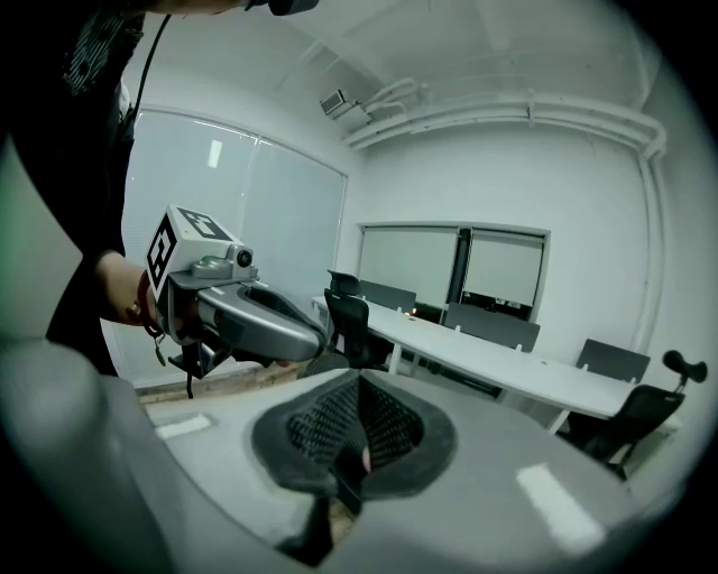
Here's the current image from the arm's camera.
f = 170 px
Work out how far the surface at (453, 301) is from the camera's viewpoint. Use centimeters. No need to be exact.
Approx. 167 centimeters.
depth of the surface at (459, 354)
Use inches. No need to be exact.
Approx. 40 inches.
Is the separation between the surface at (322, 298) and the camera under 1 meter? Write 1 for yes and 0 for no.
0
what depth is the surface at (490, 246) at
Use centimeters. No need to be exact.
Approx. 139 centimeters.
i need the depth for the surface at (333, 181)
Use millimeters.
Approx. 1881 millimeters.
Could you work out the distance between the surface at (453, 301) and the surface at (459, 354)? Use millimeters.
Approx. 804 millimeters.
